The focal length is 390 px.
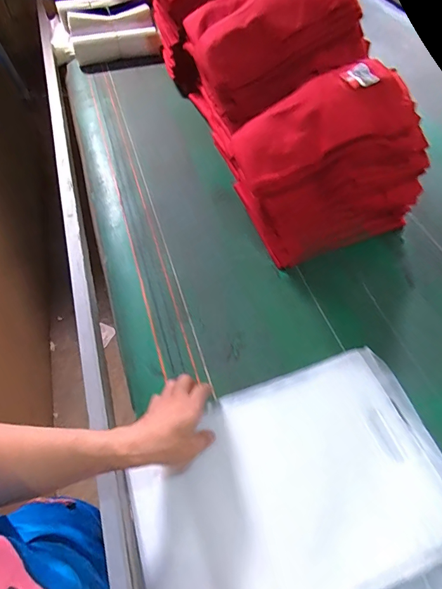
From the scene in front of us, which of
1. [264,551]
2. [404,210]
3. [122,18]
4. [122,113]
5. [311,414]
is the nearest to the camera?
[264,551]

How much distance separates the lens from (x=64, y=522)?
0.516 m

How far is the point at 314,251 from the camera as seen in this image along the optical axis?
2.375 feet

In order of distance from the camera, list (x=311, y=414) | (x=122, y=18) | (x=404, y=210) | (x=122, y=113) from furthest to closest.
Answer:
1. (x=122, y=18)
2. (x=122, y=113)
3. (x=404, y=210)
4. (x=311, y=414)

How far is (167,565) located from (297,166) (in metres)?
0.561

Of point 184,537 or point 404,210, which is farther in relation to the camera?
point 404,210

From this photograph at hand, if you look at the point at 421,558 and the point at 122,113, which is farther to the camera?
the point at 122,113

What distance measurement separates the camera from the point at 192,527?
50.8cm

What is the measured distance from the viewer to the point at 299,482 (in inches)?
20.96

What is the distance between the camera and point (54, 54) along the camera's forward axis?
1.176m

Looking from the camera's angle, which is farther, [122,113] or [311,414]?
[122,113]

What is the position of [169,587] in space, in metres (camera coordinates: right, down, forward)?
(-0.060, 0.336, 0.469)

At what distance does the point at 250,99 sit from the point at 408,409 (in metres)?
0.577

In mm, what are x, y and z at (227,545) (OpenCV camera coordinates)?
(8, 307, 499)

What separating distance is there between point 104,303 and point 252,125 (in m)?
0.428

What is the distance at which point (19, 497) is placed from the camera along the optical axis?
0.401 metres

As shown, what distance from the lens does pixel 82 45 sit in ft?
3.740

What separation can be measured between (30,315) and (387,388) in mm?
1537

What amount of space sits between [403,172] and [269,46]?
0.303 metres

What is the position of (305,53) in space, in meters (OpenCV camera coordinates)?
(0.144, -0.413, 0.660)

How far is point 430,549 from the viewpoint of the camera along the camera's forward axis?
476mm

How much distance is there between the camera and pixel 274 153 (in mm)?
605

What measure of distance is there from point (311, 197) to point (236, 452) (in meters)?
0.402
